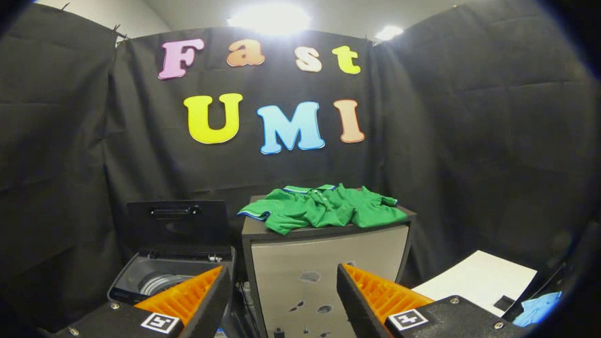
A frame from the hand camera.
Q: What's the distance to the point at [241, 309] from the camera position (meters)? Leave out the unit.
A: 0.657
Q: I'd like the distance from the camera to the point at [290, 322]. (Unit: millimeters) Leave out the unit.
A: 472
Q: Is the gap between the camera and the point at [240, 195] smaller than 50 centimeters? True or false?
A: False.
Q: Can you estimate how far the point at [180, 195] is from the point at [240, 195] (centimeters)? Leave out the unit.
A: 32.7
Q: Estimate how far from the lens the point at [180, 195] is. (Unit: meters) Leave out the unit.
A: 1.042
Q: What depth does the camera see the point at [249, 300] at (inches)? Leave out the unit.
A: 27.6
